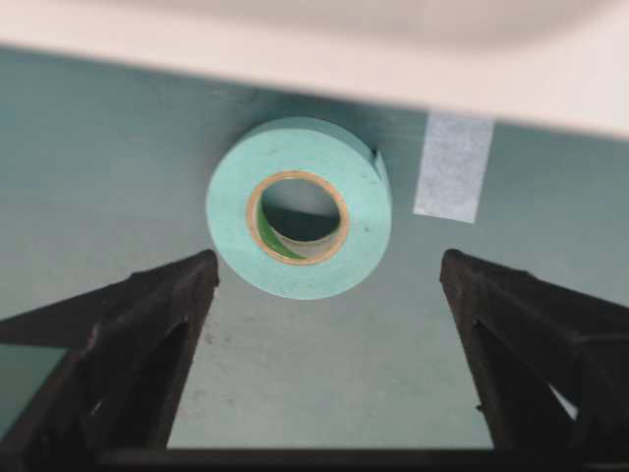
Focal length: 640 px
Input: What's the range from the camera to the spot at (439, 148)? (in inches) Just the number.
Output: 7.0
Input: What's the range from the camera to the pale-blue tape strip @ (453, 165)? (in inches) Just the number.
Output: 7.0
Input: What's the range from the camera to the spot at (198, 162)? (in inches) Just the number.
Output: 7.5
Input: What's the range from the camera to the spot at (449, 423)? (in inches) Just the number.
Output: 8.6
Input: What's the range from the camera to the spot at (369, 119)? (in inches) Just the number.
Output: 6.9
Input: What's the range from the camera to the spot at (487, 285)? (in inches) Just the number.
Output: 5.1
